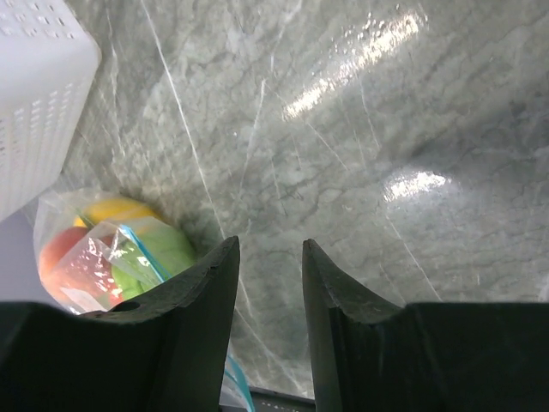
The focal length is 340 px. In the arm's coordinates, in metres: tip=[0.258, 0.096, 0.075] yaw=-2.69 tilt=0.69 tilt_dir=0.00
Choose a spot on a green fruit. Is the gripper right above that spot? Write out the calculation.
Green fruit: pixel (165, 242)
Spot straight below the gripper: (341, 185)
Offset right in the image ≈ -0.137 m
Offset up in the image ≈ -0.086 m
Image right, in the arm's axes = (cos(yaw), sin(yaw)) = (cos(-2.69), sin(-2.69)) = (-0.900, -0.436)
Image up, in the arm's axes = (-sin(yaw), cos(yaw)) = (0.436, -0.900)
Move = offset right × image right + offset up × image up = -0.137 × (-0.900, -0.436) + (-0.086) × (0.436, -0.900) = (0.086, 0.137) m
Target = tip + move = (0.258, 0.096) + (0.086, 0.137) = (0.344, 0.233) m
Distance to move = √(0.086² + 0.137²) = 0.162 m
Lined up (within 0.02 m)? 0.162 ≥ 0.02, so no
